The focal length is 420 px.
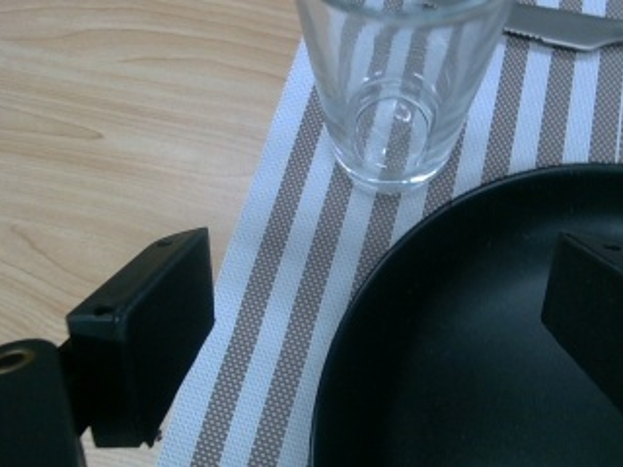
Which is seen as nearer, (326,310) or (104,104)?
(326,310)

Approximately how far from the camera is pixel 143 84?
0.234 metres

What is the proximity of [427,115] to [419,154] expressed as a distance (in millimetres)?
25

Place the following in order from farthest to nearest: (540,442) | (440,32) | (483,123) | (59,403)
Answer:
(483,123) > (540,442) > (440,32) > (59,403)

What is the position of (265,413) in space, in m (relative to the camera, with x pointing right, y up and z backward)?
(-0.018, -0.074, -0.174)

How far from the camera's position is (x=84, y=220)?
0.214 metres

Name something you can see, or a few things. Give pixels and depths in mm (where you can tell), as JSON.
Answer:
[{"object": "clear glass", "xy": [398, 92]}, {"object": "steel knife", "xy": [604, 34], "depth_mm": 197}]

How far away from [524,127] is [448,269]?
0.276 ft

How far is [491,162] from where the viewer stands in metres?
0.191

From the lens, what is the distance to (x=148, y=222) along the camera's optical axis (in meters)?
0.208

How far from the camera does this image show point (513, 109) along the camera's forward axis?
0.197 metres

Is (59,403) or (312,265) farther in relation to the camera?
(312,265)

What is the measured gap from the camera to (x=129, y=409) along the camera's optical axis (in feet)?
0.229

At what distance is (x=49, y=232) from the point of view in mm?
215

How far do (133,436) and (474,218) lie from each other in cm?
13.6

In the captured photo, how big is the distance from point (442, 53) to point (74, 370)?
108mm

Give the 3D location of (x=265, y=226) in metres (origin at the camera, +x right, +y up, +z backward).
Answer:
(-0.021, 0.003, -0.198)

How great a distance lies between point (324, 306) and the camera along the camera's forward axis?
0.184 meters
